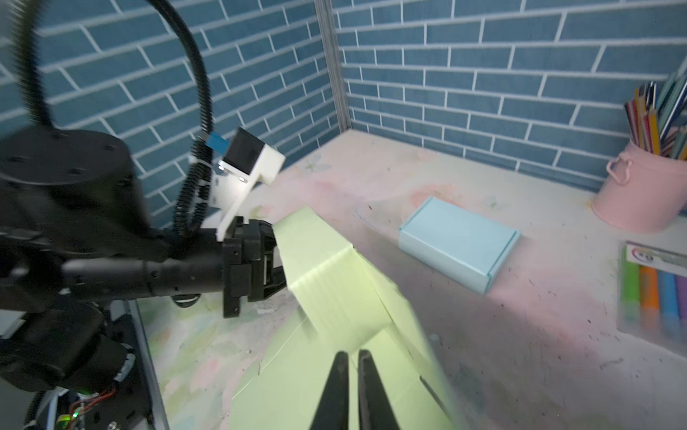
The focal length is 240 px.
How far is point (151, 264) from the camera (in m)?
0.20
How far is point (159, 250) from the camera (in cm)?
19.3
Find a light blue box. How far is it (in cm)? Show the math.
Position in the image: (456, 240)
Opposite edges: (438, 270), (471, 212)
Size in pixels = √((471 - 438)² + (270 - 212)²) = 67 px
Actual size ≈ 11.1 cm
Distance = focal length · actual size / size in pixels = 240 · 11.1 / 67 = 39.8 cm
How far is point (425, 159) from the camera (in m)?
0.63
